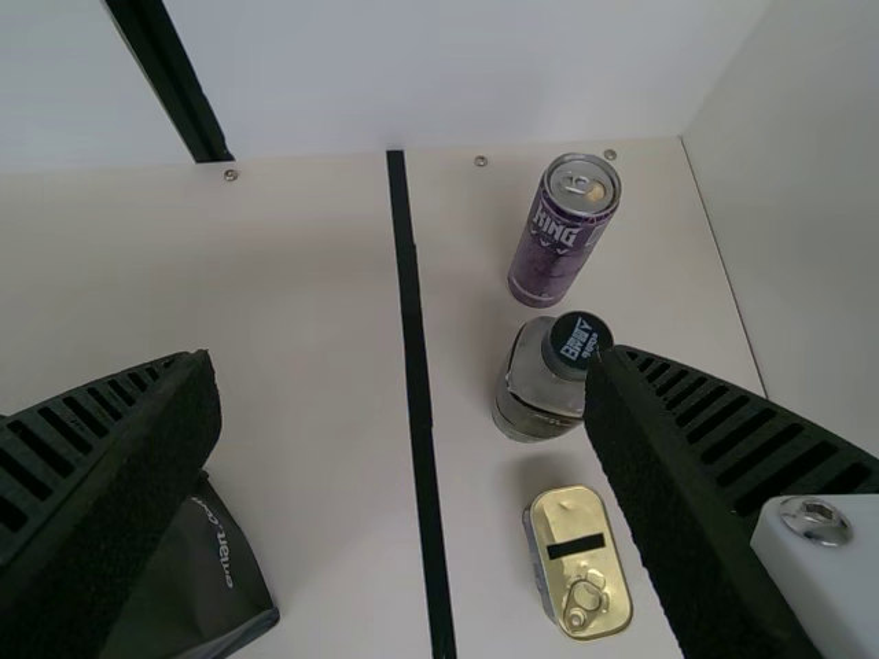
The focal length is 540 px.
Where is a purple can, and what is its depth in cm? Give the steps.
Location: (574, 205)
Opposite edges: (528, 219), (595, 242)
Span in pixels = sqrt((595 - 528)^2 + (242 - 219)^2) = 71 px
Physical span: about 5.3 cm
Depth = focal length * physical span / span in pixels = 540 * 5.3 / 71 = 40.3 cm
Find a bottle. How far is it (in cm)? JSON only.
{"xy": [541, 390], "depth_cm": 34.1}
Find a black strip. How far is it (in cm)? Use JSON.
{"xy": [144, 24], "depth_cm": 40.4}
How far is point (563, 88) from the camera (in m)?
0.51
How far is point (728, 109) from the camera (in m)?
0.51
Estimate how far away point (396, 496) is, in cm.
43.4
